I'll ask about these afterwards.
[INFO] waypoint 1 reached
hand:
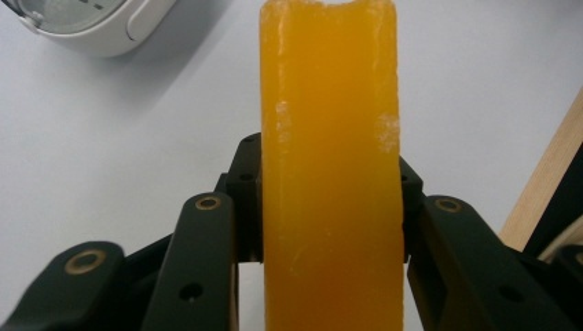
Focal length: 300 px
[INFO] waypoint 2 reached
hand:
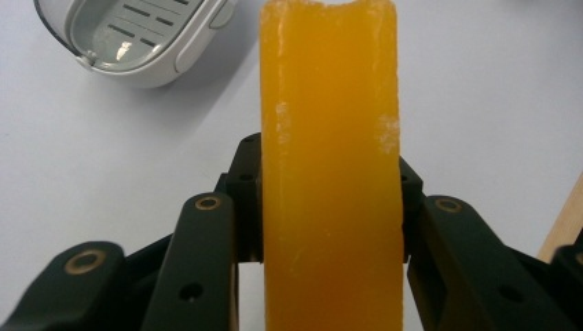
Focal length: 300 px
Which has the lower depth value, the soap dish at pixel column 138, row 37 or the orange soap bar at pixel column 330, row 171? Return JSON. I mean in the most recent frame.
{"answer": "orange soap bar"}

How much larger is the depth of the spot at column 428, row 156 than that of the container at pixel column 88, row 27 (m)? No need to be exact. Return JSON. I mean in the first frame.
{"answer_m": 0.05}

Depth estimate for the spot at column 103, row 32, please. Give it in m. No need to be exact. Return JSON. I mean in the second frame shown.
{"answer_m": 0.18}

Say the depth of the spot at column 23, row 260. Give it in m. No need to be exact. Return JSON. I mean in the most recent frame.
{"answer_m": 0.19}

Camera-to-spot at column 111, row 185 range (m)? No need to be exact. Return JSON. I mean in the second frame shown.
{"answer_m": 0.20}

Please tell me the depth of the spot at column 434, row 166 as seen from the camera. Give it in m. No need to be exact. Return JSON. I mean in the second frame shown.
{"answer_m": 0.21}

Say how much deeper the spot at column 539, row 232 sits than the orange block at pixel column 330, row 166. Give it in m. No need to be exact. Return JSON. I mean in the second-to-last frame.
{"answer_m": 0.13}

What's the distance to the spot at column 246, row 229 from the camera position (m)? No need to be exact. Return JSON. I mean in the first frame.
{"answer_m": 0.08}

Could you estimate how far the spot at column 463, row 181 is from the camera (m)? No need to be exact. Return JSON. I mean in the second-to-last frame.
{"answer_m": 0.21}

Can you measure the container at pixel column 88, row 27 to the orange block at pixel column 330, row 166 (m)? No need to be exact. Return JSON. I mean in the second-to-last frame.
{"answer_m": 0.16}

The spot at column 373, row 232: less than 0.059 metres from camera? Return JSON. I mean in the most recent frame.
{"answer": false}

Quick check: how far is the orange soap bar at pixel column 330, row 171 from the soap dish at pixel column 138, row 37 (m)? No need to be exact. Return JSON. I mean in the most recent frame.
{"answer_m": 0.16}

